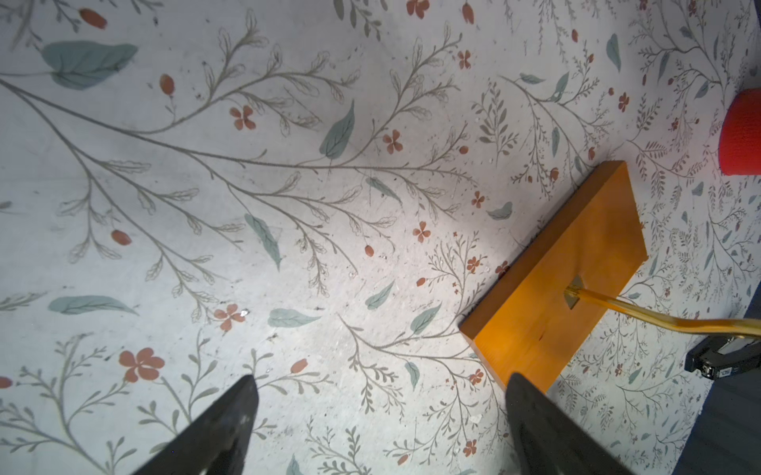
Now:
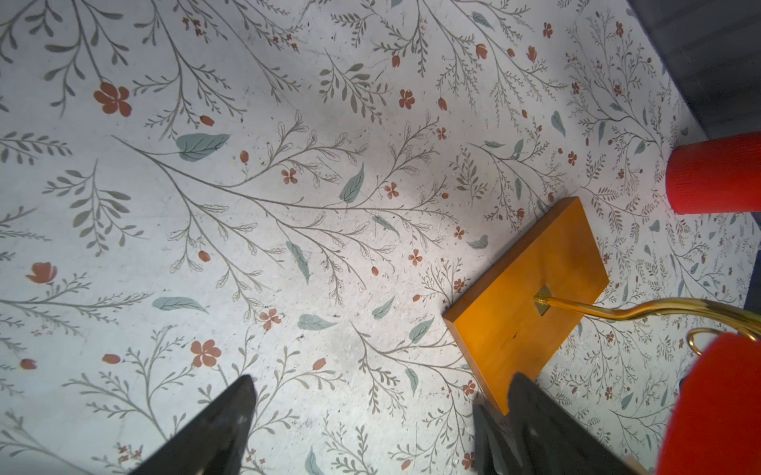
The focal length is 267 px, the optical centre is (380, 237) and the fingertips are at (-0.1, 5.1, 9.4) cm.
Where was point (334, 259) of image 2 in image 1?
[314, 236]
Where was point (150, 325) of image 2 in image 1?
[50, 335]
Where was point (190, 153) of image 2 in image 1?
[71, 76]
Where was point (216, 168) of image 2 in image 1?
[122, 102]
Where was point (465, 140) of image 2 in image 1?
[496, 71]
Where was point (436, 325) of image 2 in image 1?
[444, 312]
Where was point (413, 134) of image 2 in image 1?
[425, 58]
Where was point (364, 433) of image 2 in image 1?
[356, 434]
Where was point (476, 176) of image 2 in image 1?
[505, 124]
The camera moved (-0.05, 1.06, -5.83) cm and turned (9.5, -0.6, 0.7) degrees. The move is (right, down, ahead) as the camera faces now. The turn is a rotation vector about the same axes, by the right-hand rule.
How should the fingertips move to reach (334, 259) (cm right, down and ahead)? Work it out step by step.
In image 1: (314, 236)
Lens distortion: small, but non-square pixels can throw off triangulation
Estimated depth ~ 22.2 cm
Right of the camera ~ -3.9 cm
Down from the camera ~ 1.6 cm
From the fingertips = (right, down, depth) - fingertips = (-3.9, 1.6, 22.2) - (-0.1, 5.1, 9.4) = (-3.8, -3.5, 12.8) cm
Between the fingers? no
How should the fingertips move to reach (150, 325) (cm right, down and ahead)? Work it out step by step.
In image 1: (50, 335)
Lens distortion: small
Without the rotation = (50, 335) rotated by (-9.5, 0.6, -0.7) degrees = (32, 392)
Disparity in x = 32 - 150 = -118 px
Pixels from centre = 32 - 380 = -348 px
Depth = (focal length * move right - pixels from centre * move ahead) / disparity = (267 * (-0.05) - (-348) * (-5.83)) / (-118) = (-13.35 - 2028.84) / (-118) = -2042.19 / (-118) = 17.3 cm
Right of the camera ~ -15.0 cm
Down from the camera ~ 5.3 cm
From the fingertips = (right, down, depth) - fingertips = (-15.0, 5.3, 17.3) - (-0.1, 5.1, 9.4) = (-14.9, 0.2, 7.9) cm
Between the fingers? no
